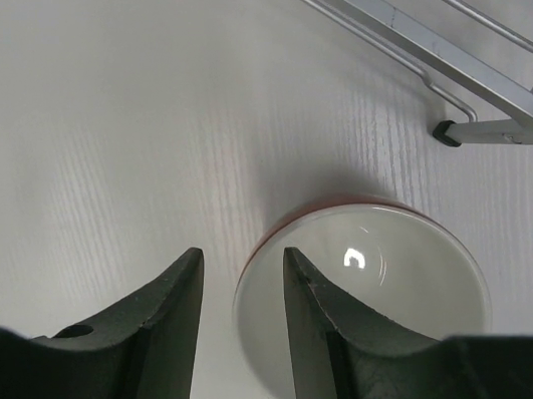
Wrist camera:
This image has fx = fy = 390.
Along the gripper's pointing direction, the dish rack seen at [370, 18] lies ahead of the fingertips by 5 cm.
Relative to the jaws, the side-to-side position of the dish rack is 4 cm to the right.
